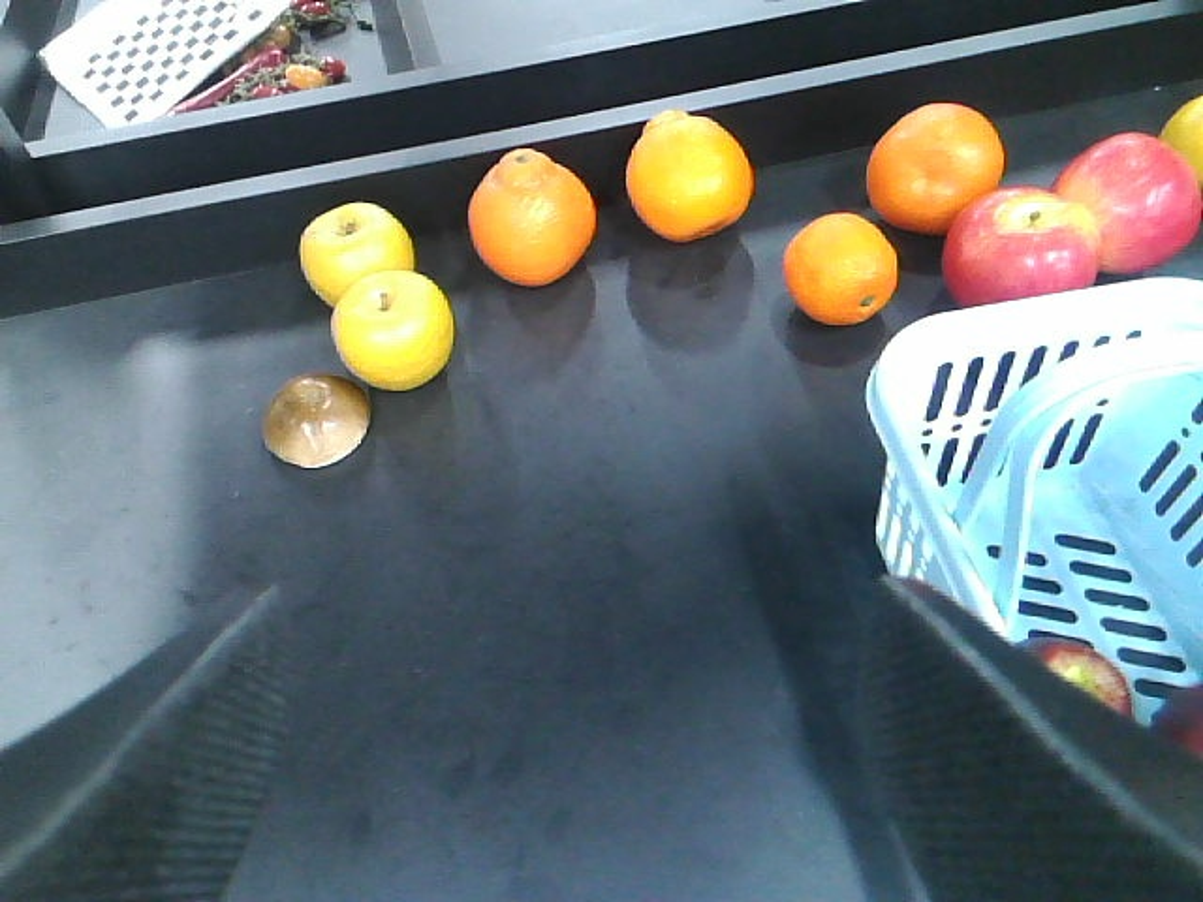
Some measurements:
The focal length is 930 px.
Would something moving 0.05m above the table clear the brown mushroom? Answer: yes
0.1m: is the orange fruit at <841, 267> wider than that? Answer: no
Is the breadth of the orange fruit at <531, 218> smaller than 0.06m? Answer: no
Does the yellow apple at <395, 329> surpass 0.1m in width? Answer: no
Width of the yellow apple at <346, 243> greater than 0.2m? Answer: no
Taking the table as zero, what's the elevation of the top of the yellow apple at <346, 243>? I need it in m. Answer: 0.067m
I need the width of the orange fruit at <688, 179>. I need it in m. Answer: 0.089m
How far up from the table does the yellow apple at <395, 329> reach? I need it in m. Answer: 0.066m
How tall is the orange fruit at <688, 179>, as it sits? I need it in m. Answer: 0.090m
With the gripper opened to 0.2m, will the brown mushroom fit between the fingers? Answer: yes
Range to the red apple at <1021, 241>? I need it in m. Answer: 0.592m
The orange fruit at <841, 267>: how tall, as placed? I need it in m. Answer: 0.070m
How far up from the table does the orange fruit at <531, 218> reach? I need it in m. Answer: 0.089m
